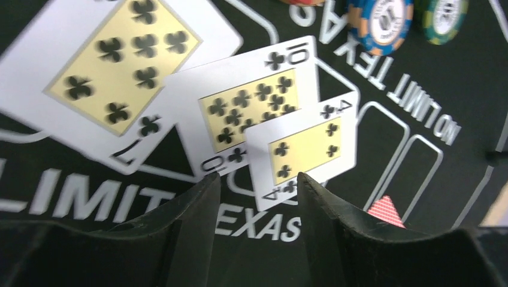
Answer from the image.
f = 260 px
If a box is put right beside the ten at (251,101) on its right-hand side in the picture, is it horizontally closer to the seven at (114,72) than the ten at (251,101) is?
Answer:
No
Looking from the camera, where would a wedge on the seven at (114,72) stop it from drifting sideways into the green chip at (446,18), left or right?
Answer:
Right
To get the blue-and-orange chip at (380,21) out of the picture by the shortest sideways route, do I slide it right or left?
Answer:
Right
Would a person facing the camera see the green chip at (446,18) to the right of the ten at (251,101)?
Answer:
No
